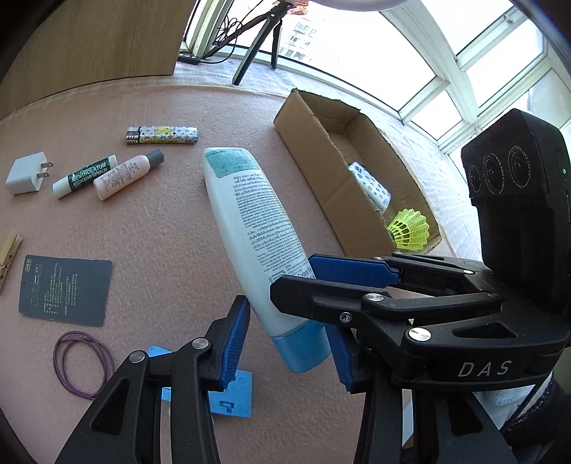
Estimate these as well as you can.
Q1. Let me know the depth of pixel [237, 250].
[A] 22 centimeters
[B] 16 centimeters
[C] 11 centimeters
A1. [C] 11 centimeters

Q2. What is the distance between the camera and pixel [382, 357]?
[A] 6 centimeters
[B] 10 centimeters
[C] 4 centimeters
[D] 3 centimeters
A2. [A] 6 centimeters

Q3. Say whether pixel [222, 77] sits closer to the lens than pixel [123, 159] does.
[A] Yes
[B] No
A3. [B] No

Q4. Where along the depth axis is pixel [282, 374], counting from the camera?
[A] 44 centimeters
[B] 75 centimeters
[C] 15 centimeters
[D] 26 centimeters
A4. [C] 15 centimeters

Q5. Pixel [178, 220] — depth?
[A] 17 centimeters
[B] 79 centimeters
[C] 36 centimeters
[D] 172 centimeters
A5. [A] 17 centimeters

Q6. Quick one: depth of pixel [362, 222]?
[A] 8 centimeters
[B] 13 centimeters
[C] 21 centimeters
[D] 34 centimeters
A6. [C] 21 centimeters

